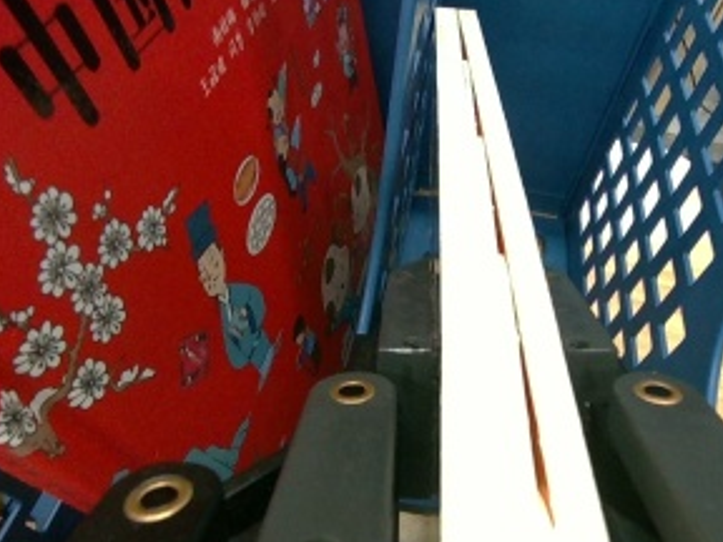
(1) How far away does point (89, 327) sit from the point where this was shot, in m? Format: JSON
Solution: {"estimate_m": 0.083}
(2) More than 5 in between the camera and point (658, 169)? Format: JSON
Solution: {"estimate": true}
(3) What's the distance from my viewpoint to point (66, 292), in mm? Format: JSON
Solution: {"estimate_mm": 78}
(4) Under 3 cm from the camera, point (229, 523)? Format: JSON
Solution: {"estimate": false}
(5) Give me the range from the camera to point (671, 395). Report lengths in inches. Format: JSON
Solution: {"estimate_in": 2.6}
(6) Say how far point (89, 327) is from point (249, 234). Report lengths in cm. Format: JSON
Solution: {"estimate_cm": 4.8}
